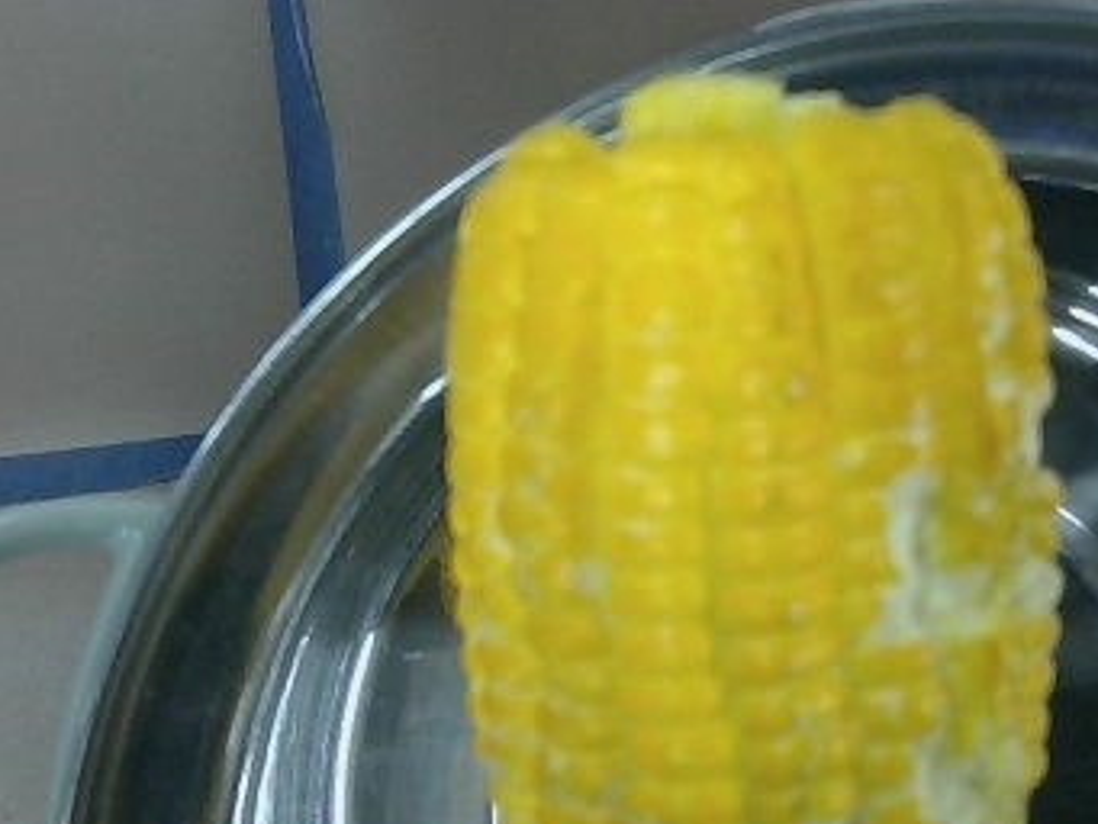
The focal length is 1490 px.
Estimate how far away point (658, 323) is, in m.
0.12
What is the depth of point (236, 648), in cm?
19.0
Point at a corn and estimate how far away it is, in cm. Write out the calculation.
Location: (751, 490)
Opposite edges: (465, 653), (1051, 653)
Apparent size = 1051 − 465 = 586 px
Real size ≈ 5.2 cm
Distance from the camera = focal length × real size ÷ apparent size = 1490 × 5.2 ÷ 586 = 13.2 cm
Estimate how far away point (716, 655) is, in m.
0.12
